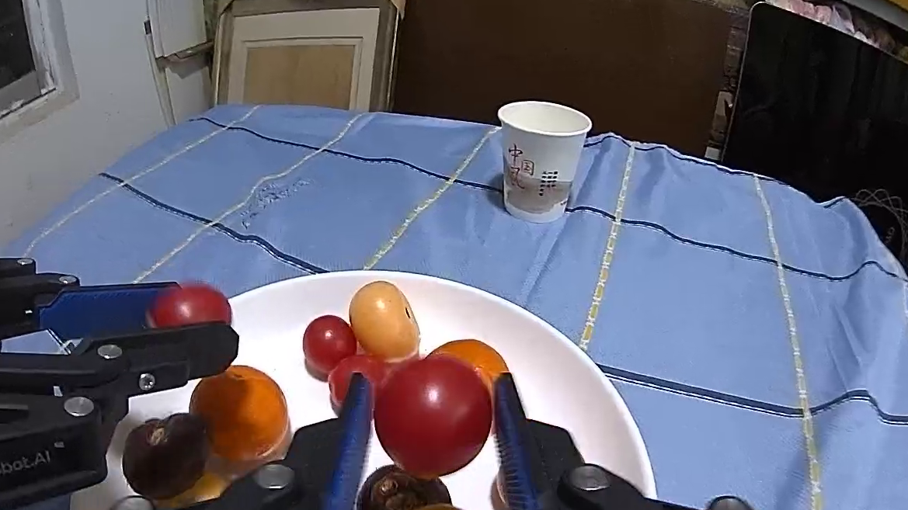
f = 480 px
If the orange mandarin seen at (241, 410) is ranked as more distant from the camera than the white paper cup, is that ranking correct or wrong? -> Wrong
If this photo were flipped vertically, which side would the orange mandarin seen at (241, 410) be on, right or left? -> Left
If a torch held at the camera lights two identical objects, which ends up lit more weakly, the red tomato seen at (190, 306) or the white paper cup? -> The white paper cup
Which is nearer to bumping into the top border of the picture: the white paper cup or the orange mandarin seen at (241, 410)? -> The white paper cup
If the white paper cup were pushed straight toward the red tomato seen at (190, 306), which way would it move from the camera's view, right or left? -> Left
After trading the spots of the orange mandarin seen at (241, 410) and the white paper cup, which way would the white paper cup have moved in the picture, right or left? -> Left
